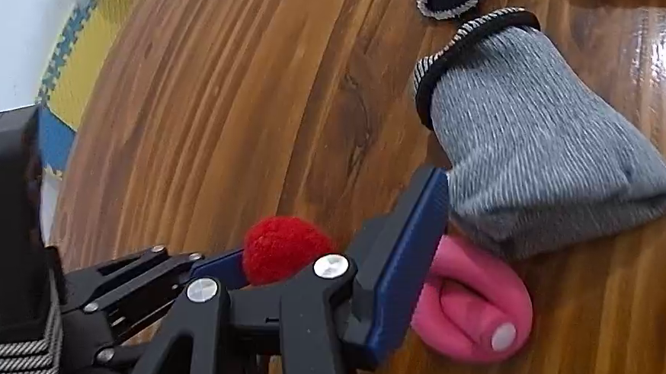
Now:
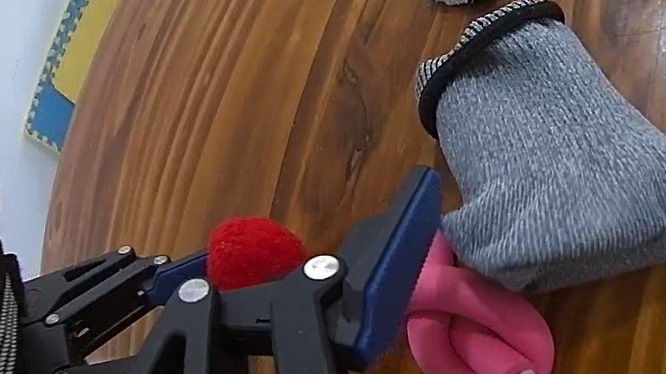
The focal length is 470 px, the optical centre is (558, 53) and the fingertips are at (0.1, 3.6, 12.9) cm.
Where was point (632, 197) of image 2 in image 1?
[597, 159]
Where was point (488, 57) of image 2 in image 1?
[476, 53]
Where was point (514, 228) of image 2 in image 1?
[499, 179]
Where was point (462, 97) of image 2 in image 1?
[455, 84]
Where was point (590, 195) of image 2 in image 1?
[562, 156]
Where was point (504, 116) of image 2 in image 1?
[490, 98]
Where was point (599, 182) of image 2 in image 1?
[569, 147]
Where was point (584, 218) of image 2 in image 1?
[556, 172]
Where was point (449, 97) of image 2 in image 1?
[444, 84]
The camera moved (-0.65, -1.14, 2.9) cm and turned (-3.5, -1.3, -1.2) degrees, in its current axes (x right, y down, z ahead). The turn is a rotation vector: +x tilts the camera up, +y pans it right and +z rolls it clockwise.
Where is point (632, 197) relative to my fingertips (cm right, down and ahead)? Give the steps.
In image 1: (597, 159)
Lens distortion: small
Corrected for the turn = (597, 159) rotated by (3.5, 1.3, 1.2) degrees = (605, 130)
Disparity in y = 130 - 197 = -67 px
Pixels from centre = 130 - 53 = 77 px
Depth = (focal length * move down - pixels from centre * move ahead) / disparity = (470 * (-1.14) - 77 * 2.9) / (-67) = (-535.8 - 223.3) / (-67) = -759.1 / (-67) = 11.3 cm
Right of the camera ≈ 1.9 cm
Down from the camera ≈ 3.6 cm
From the fingertips = (right, down, depth) - fingertips = (1.9, 3.6, 11.3) - (0.1, 3.6, 12.9) = (1.8, 0.0, -1.6) cm
Would closing now pinch that exact spot? yes
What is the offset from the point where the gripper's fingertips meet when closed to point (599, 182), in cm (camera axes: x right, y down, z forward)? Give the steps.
In image 1: (569, 147)
Lens distortion: small
Corrected for the turn = (569, 147) rotated by (3.5, 1.3, 1.2) degrees = (578, 118)
Disparity in y = 118 - 182 = -64 px
Pixels from centre = 118 - 53 = 65 px
Depth = (focal length * move down - pixels from centre * move ahead) / disparity = (470 * (-1.14) - 65 * 2.9) / (-64) = (-535.8 - 188.5) / (-64) = -724.3 / (-64) = 11.3 cm
Right of the camera = (x - centre x) * depth / focal length = (599 - 558) * 11.3 / 470 = 1.0 cm
Down from the camera = (y - centre y) * depth / focal length = (182 - 53) * 11.3 / 470 = 3.1 cm
From the fingertips = (right, down, depth) - fingertips = (1.0, 3.1, 11.3) - (0.1, 3.6, 12.9) = (0.9, -0.5, -1.6) cm
Would closing now pinch that exact spot? yes
